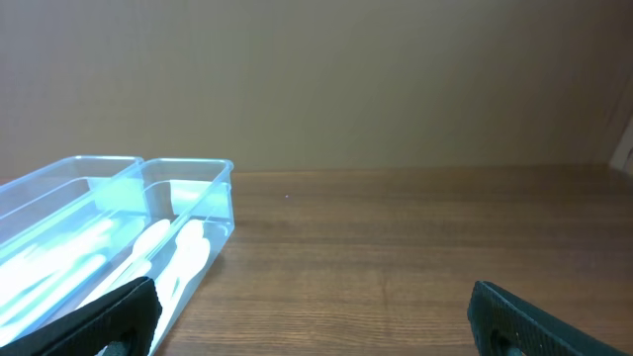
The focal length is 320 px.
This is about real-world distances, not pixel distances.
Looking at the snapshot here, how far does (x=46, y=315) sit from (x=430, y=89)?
1.994 ft

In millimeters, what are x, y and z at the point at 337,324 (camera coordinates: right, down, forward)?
(23, 141, 303)

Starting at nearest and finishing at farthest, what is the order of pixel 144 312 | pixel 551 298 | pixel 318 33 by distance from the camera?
pixel 144 312 → pixel 551 298 → pixel 318 33

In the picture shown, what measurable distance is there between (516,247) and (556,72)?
0.346 m

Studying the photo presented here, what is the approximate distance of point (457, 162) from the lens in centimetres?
62.3

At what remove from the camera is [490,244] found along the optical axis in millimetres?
406

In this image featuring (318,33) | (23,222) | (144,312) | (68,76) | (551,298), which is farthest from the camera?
(68,76)

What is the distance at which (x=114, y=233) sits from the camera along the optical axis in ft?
1.398

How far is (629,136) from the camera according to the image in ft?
1.903

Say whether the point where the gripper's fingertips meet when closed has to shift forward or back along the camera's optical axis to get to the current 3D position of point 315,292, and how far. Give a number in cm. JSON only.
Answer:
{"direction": "forward", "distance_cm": 24.8}

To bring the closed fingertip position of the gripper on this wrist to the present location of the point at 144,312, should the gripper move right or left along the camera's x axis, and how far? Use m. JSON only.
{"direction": "left", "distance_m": 0.046}

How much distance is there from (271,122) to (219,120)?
0.097m

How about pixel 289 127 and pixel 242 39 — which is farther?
pixel 289 127

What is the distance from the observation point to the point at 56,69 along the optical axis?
0.557m

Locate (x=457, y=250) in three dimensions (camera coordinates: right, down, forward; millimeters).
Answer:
(179, 92, 398)

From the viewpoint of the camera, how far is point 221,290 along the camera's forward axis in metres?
0.349

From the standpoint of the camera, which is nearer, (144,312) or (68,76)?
(144,312)

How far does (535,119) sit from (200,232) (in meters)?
0.604

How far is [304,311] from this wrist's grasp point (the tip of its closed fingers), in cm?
24.5

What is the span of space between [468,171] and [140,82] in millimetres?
621

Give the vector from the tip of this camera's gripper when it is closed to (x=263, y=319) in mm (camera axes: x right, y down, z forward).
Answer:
(-48, 104, 216)

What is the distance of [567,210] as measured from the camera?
1.550 ft

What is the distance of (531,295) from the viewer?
0.328m

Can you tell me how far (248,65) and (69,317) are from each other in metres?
0.534

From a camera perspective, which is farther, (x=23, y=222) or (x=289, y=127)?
(x=289, y=127)

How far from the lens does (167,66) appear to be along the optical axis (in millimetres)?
552

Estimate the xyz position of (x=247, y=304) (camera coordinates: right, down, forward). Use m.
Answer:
(-0.068, 0.131, 0.330)
